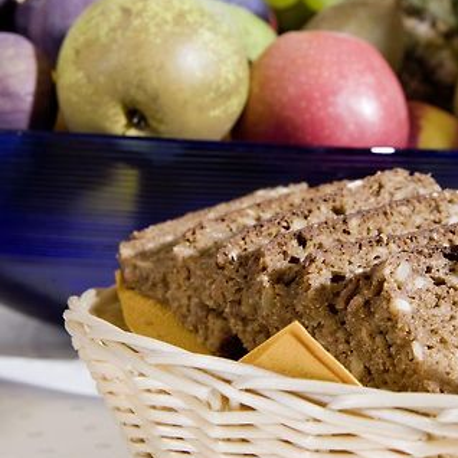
<question>Would you say the red apple @ <324, 94> lies more than 40 centimeters from where the camera is? Return JSON.</question>
<answer>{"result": true}</answer>
<question>How much further from the lens than point <316, 258> is point <38, 157> in centimeters? Return JSON.</question>
<answer>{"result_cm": 13.3}</answer>
<question>Please tell me the depth of point <108, 200> as seen from the camera. Report lengths in centimeters. Return JSON.</question>
<answer>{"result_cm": 68.1}</answer>
<question>What is the distance between the camera and point <62, 209> in centimeters? Return JSON.</question>
<answer>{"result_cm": 68.5}</answer>
